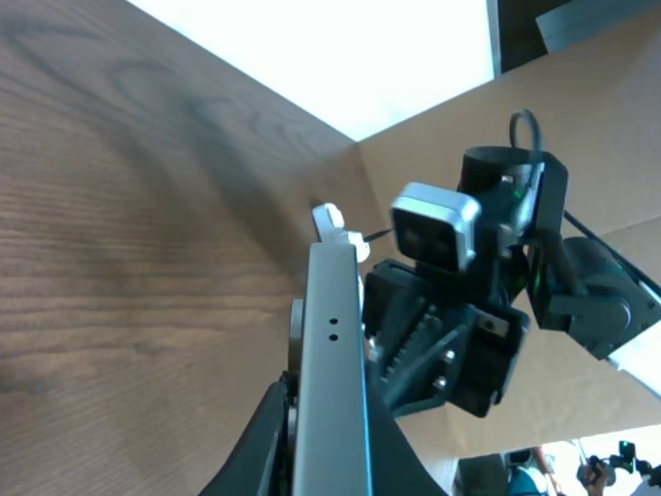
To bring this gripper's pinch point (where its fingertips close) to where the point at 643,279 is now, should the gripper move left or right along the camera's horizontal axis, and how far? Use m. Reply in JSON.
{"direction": "right", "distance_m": 0.231}

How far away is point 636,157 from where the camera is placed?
0.900 metres

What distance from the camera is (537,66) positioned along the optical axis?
0.981m

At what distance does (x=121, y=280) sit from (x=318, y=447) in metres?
0.311

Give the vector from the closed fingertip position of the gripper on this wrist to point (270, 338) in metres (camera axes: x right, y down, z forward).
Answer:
(-0.066, 0.066, 0.400)

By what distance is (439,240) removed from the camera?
0.238 m

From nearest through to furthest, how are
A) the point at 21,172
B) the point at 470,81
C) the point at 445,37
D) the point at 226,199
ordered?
the point at 21,172
the point at 226,199
the point at 445,37
the point at 470,81

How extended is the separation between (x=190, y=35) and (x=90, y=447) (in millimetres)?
487

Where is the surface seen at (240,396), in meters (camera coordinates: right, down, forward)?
(-0.083, 0.137, 0.414)

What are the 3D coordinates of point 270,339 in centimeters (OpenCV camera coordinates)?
(-6.6, 10.1, 49.4)

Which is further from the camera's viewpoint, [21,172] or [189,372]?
[189,372]

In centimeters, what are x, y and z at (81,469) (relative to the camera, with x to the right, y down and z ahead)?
(-14.6, 13.0, 26.2)

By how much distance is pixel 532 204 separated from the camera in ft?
0.971

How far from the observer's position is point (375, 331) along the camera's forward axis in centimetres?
28.6

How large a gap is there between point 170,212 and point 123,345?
0.457 ft

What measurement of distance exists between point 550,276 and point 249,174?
15.57 inches

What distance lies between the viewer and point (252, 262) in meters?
0.515

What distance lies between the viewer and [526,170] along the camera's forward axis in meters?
0.283

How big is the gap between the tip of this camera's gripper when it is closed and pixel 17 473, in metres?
0.229

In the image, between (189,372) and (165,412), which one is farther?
(189,372)

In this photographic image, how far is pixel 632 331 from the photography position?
29.9 centimetres

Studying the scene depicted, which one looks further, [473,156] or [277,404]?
[473,156]

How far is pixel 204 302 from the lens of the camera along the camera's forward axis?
41.5cm

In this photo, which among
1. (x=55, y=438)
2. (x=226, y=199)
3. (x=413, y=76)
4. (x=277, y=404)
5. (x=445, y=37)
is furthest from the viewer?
(x=413, y=76)

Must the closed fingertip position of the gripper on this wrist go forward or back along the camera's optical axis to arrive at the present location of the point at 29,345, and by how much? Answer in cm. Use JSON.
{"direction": "forward", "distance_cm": 16.5}

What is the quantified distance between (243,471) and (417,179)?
1079 mm

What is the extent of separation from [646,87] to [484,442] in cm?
84.0
